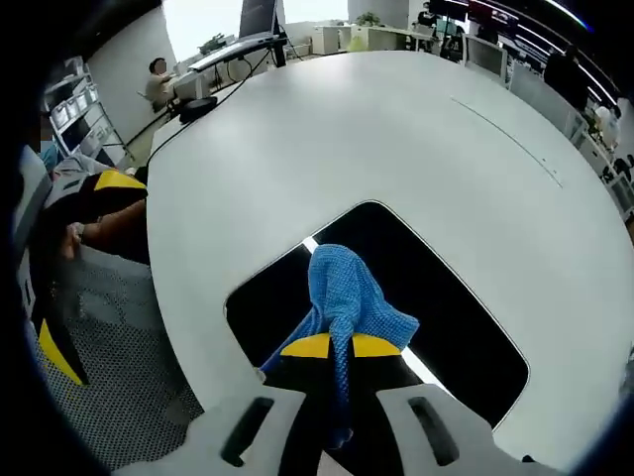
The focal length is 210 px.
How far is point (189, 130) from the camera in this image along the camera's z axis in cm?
30.8

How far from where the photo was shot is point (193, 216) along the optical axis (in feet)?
0.630

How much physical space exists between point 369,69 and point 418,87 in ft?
0.503

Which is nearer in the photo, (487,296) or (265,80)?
(487,296)

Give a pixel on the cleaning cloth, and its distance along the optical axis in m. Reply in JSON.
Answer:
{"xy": [347, 297], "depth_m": 0.115}

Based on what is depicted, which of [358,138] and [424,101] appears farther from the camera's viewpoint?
[424,101]

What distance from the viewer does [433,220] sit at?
16.8 centimetres

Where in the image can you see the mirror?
[436,289]

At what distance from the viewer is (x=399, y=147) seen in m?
0.219

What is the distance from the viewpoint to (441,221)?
16.7 cm

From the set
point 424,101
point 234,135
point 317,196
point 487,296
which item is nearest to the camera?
point 487,296

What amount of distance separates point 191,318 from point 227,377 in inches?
2.31

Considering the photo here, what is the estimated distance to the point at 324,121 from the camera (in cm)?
25.4

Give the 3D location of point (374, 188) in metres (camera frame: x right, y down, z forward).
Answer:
(0.043, -0.049, 0.188)

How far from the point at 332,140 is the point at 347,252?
0.526 feet

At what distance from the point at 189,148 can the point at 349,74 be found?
374mm

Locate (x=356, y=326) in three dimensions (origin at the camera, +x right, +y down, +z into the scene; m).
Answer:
(0.015, 0.048, 0.110)

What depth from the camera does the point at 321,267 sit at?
134 mm

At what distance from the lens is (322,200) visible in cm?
18.5
